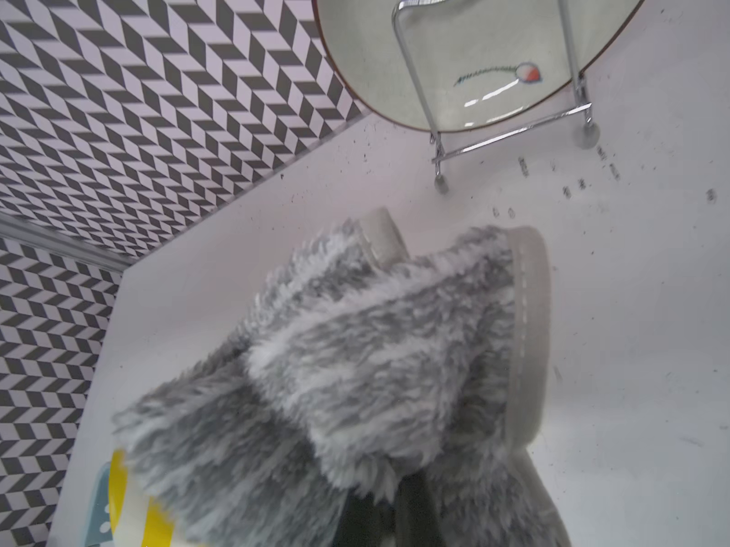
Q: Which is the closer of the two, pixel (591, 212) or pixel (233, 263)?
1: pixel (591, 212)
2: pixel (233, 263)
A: 1: pixel (591, 212)
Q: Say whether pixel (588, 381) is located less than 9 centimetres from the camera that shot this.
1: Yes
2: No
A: 2: No
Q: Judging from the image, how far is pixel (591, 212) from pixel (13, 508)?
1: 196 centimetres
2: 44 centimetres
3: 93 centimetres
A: 3: 93 centimetres
